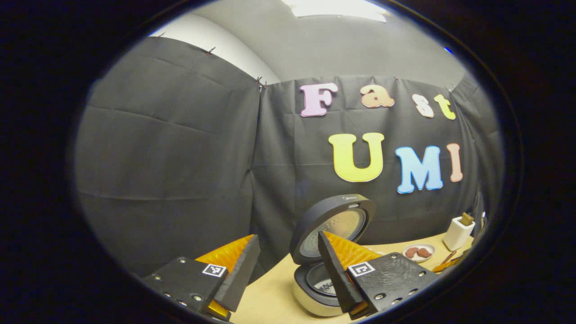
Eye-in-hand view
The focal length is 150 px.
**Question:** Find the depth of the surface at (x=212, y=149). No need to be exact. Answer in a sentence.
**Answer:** From where the picture was taken, the surface at (x=212, y=149) is about 733mm away.

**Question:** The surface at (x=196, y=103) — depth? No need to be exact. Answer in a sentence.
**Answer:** The distance from the camera to the surface at (x=196, y=103) is 619mm.

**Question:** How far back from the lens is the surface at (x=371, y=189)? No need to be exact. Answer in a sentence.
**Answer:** Relative to the camera, the surface at (x=371, y=189) sits at a depth of 733mm.

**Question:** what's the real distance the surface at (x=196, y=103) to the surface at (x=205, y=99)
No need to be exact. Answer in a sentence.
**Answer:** The estimated distance from the surface at (x=205, y=99) to the surface at (x=196, y=103) is 76mm.

